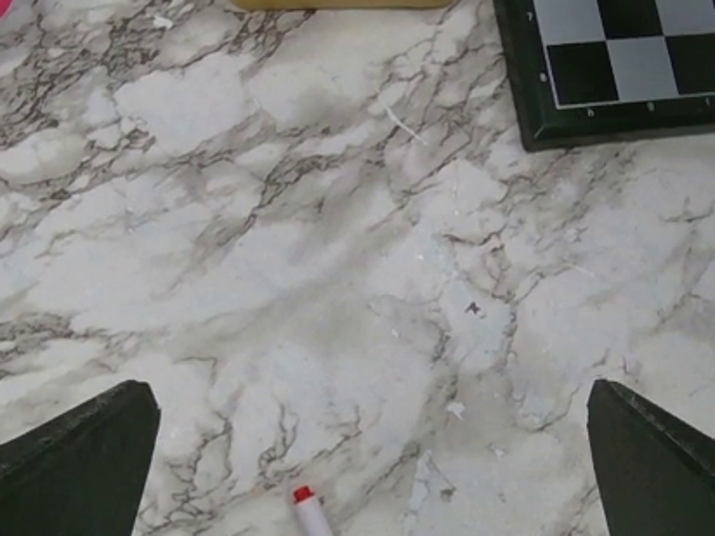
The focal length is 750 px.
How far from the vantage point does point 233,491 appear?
31.6 cm

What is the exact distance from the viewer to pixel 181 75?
35.4cm

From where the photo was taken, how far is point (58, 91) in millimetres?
346

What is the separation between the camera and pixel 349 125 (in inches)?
14.08

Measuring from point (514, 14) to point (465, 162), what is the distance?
0.248 ft

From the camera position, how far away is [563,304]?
0.350m

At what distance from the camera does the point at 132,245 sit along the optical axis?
33.5cm

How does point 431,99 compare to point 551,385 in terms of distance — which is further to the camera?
point 431,99

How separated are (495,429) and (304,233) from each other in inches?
4.87

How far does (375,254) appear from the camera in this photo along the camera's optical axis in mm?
345

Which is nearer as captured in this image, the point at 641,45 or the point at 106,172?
the point at 106,172

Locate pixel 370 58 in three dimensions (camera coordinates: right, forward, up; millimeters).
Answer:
(7, 366, 100)

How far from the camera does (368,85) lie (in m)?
0.363

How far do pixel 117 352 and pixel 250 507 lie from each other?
86mm

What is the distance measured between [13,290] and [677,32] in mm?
334

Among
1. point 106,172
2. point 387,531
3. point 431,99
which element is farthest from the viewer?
point 431,99

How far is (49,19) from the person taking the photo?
35.3 centimetres

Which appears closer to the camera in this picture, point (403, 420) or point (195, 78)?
point (403, 420)

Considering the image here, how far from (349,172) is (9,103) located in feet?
0.499

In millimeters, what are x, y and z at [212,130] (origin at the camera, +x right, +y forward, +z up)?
(-65, 350, 62)

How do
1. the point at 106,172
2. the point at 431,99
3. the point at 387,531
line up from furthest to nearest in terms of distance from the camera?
the point at 431,99, the point at 106,172, the point at 387,531

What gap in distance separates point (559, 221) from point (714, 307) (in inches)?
3.49

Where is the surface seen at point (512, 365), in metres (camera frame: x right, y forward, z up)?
(0.072, 0.341, -0.045)
